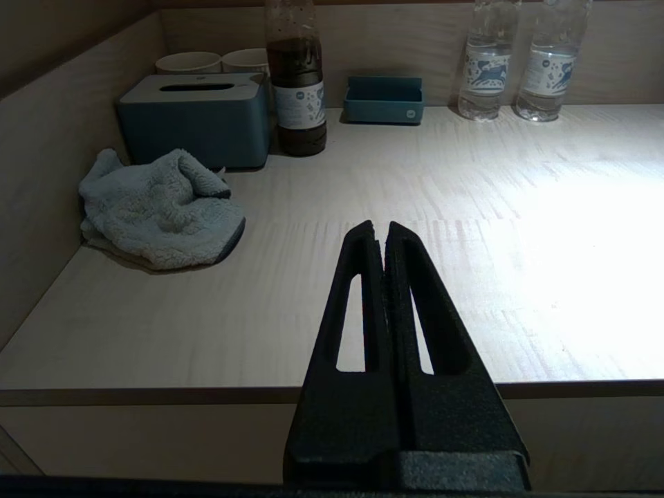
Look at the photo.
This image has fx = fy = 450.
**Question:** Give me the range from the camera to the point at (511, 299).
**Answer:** It's about 14.5 in away.

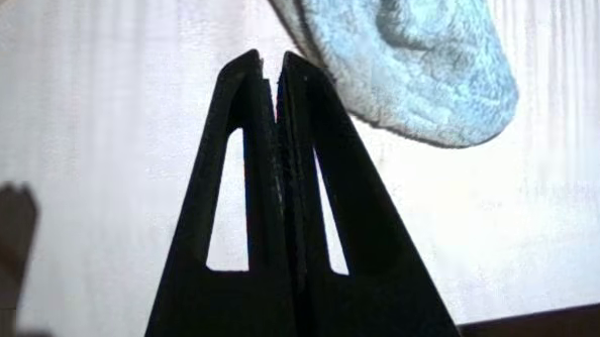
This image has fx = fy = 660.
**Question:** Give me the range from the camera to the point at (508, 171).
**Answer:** It's about 16.6 in away.

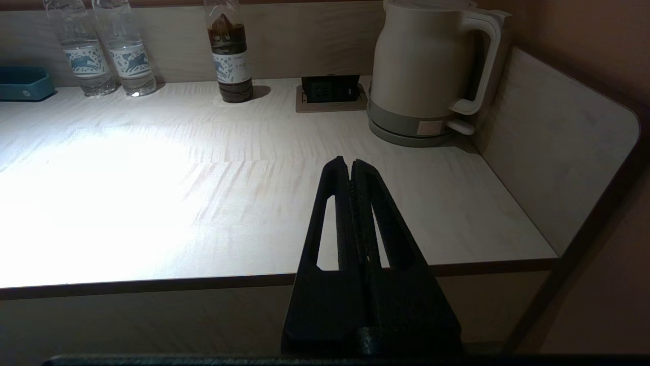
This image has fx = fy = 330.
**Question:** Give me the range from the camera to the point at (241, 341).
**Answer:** It's about 15.2 in away.

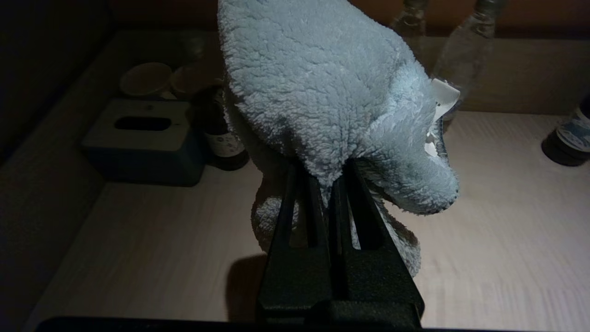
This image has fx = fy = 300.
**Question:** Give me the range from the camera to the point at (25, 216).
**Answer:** It's about 14.4 in away.

